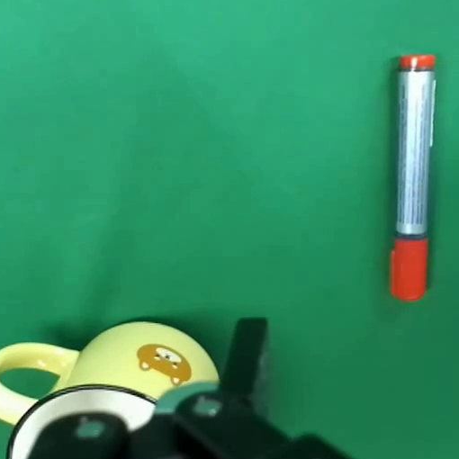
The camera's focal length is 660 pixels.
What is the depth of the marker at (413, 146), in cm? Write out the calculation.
Physical size ≈ 12.7 cm
Endpoints: (408, 301), (417, 55)
Apparent size = √((417 - 408)² + (301 - 55)²) = 246 px
Depth = focal length · physical size / apparent size = 660 · 12.7 / 246 = 34.1 cm
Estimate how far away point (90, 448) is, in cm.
10.2
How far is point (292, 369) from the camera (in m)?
0.39
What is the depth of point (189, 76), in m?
0.34
